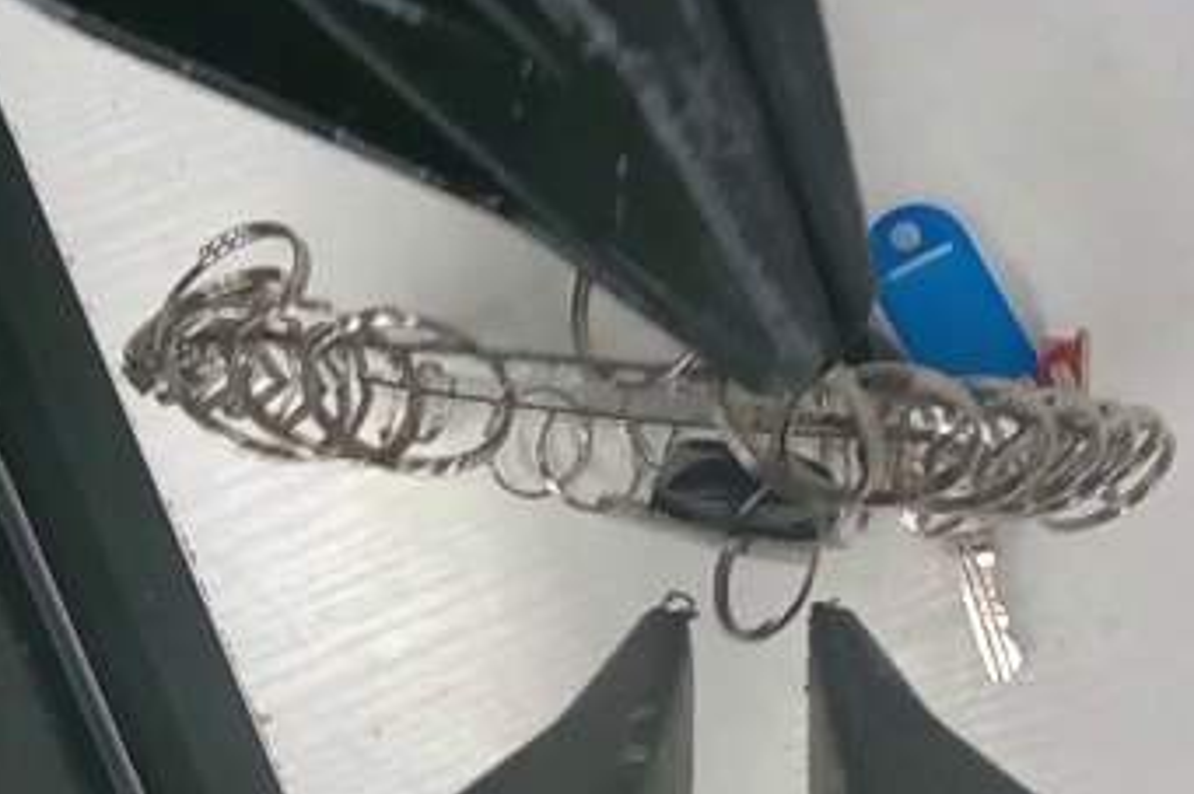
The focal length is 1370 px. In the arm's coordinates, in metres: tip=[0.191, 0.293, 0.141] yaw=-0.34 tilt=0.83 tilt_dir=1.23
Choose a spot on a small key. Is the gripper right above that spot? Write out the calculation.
Small key: pixel (978, 550)
Going straight down, the gripper lands at: (753, 530)
Gap right in the image ≈ 0.046 m
Gap up in the image ≈ -0.004 m
Image right, in the arm's axes = (cos(yaw), sin(yaw)) = (cos(-0.34), sin(-0.34)) = (0.943, -0.333)
Image up, in the arm's axes = (-sin(yaw), cos(yaw)) = (0.333, 0.943)
Move = gap right * image right + gap up * image up = 0.046 * (0.943, -0.333) + (-0.004) * (0.333, 0.943) = (0.042, -0.019) m
Target = tip + move = (0.191, 0.293) + (0.042, -0.019) = (0.233, 0.274) m
Length of the move = sqrt(0.042^2 + (-0.019)^2) = 0.046 m
Lined up (within 0.02 m)? 0.046 >= 0.02, so no
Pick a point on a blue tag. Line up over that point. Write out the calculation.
Blue tag: pixel (954, 323)
Going straight down, the gripper lands at: (753, 530)
Gap right in the image ≈ 0.039 m
Gap up in the image ≈ 0.042 m
Image right, in the arm's axes = (cos(yaw), sin(yaw)) = (cos(-0.34), sin(-0.34)) = (0.943, -0.333)
Image up, in the arm's axes = (-sin(yaw), cos(yaw)) = (0.333, 0.943)
Move = gap right * image right + gap up * image up = 0.039 * (0.943, -0.333) + 0.042 * (0.333, 0.943) = (0.051, 0.027) m
Target = tip + move = (0.191, 0.293) + (0.051, 0.027) = (0.242, 0.320) m
Length of the move = sqrt(0.051^2 + 0.027^2) = 0.058 m
Lined up to begin with (within 0.02 m)? 0.058 >= 0.02, so no
